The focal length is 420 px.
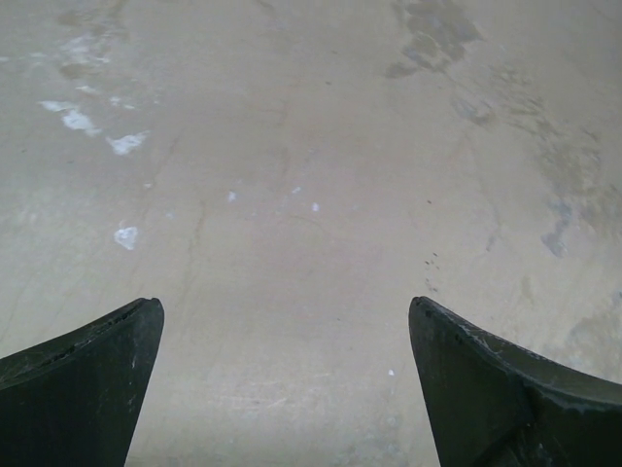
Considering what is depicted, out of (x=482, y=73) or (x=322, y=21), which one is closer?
(x=322, y=21)

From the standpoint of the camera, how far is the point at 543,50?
448 mm

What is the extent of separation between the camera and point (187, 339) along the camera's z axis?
32.2cm

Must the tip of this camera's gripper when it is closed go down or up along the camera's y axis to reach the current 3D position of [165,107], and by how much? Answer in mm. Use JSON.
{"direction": "up", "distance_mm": 122}

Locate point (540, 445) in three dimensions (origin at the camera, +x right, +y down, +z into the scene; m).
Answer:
(0.038, 0.035, 0.069)

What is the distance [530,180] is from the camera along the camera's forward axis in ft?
1.434

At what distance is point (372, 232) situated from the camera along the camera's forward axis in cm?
37.6

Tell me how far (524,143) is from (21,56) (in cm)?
45.0

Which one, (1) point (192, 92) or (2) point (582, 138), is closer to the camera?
(1) point (192, 92)

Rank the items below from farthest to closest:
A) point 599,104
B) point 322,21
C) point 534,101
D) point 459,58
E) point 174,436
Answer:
1. point 599,104
2. point 534,101
3. point 459,58
4. point 322,21
5. point 174,436

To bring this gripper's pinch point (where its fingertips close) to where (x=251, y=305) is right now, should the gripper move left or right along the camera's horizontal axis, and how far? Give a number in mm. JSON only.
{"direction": "left", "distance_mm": 39}

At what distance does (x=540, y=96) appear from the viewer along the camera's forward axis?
444 millimetres

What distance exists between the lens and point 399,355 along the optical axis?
0.383 meters

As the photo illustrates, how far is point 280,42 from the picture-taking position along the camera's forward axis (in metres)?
0.352

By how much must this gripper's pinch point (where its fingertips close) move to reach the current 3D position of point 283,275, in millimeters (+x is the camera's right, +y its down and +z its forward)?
(-14, 10, 201)

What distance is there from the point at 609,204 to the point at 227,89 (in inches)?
17.16

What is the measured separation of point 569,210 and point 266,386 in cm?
36.7

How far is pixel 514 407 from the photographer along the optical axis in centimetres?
7.8

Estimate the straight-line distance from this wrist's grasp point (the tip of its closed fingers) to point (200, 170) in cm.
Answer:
21.0

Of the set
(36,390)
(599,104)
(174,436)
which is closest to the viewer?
(36,390)

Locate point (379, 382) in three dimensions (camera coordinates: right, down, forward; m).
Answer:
(0.061, 0.134, 0.375)

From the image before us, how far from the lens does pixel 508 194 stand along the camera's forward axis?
427mm

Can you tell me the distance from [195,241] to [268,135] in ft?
0.345

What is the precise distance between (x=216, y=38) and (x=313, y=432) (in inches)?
13.22

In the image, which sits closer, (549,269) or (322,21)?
(322,21)

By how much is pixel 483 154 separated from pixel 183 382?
34.7 centimetres

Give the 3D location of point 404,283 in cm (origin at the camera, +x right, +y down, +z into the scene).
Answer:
(8.6, 4.6, 38.6)
